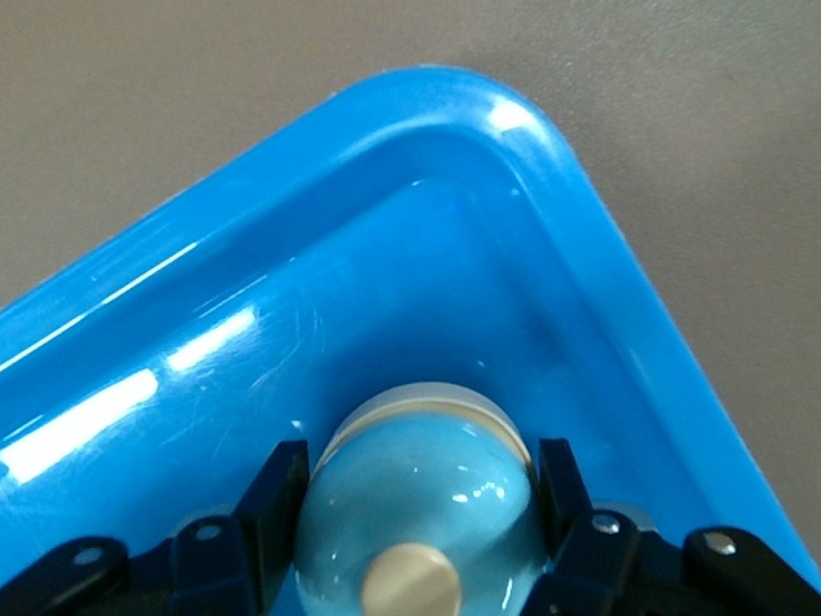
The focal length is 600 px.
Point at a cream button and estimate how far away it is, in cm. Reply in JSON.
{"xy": [412, 581], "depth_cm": 11.5}
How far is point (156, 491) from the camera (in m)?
0.166
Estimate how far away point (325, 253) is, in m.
0.161
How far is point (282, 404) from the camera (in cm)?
16.5
